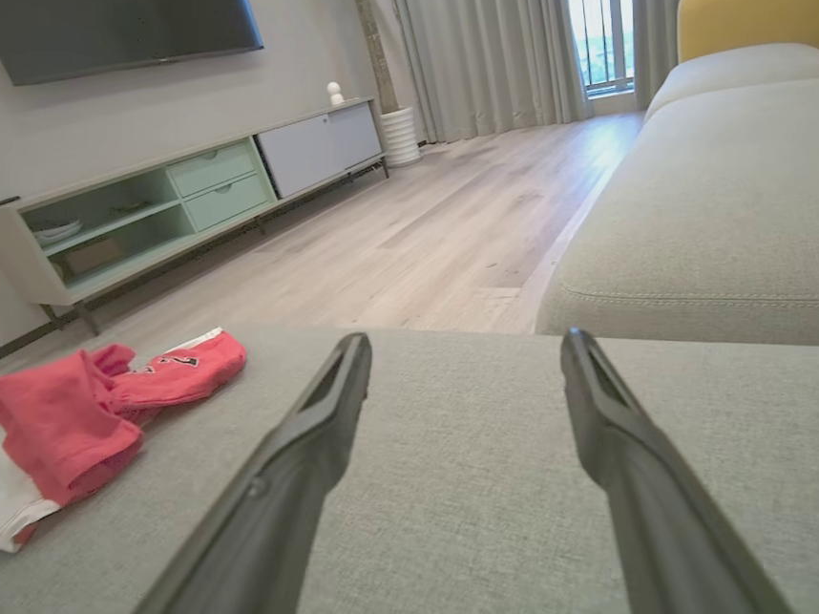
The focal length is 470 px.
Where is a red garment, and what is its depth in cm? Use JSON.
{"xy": [57, 443], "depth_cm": 28.9}
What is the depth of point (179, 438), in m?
0.33
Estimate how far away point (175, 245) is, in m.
1.93
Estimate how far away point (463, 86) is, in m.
3.72
